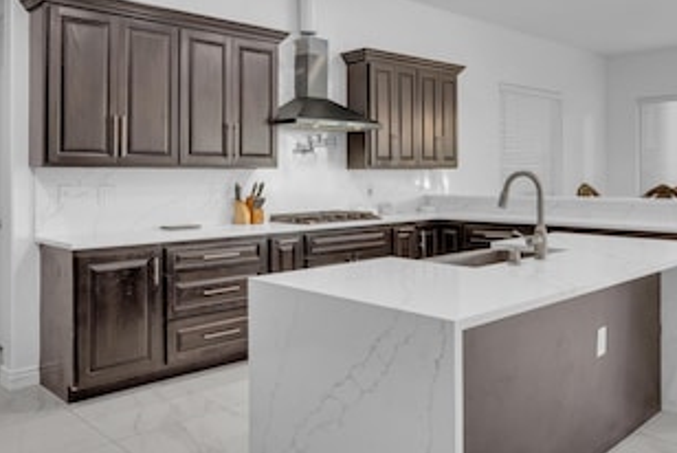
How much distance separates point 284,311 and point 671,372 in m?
2.21

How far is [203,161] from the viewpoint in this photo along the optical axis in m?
4.41

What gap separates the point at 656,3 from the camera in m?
6.09

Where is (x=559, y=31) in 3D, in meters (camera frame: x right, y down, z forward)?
(2.61, -2.30, 7.39)

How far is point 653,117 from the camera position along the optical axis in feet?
27.7

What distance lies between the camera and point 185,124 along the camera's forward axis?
169 inches

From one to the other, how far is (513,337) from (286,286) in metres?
0.82

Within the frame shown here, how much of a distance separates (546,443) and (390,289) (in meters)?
0.99

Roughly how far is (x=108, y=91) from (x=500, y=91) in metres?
4.62

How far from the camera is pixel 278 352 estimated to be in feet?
7.22

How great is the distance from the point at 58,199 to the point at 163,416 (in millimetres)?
1503

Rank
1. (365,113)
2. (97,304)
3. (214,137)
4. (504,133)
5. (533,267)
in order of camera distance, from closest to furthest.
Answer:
(533,267) < (97,304) < (214,137) < (365,113) < (504,133)

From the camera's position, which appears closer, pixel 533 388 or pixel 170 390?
pixel 533 388

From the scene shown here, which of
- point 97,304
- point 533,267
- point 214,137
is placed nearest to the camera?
point 533,267

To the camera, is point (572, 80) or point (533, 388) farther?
point (572, 80)

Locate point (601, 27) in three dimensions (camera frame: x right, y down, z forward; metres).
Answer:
(3.02, -2.29, 7.15)

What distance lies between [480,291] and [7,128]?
10.2 feet

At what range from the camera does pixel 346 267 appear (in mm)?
2486

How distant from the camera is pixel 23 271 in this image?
13.1ft

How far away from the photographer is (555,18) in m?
6.79

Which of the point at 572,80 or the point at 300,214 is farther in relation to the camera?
the point at 572,80

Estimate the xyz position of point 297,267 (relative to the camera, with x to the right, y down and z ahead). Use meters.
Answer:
(-0.26, 0.26, 4.49)

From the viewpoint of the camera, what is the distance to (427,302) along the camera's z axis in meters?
1.82
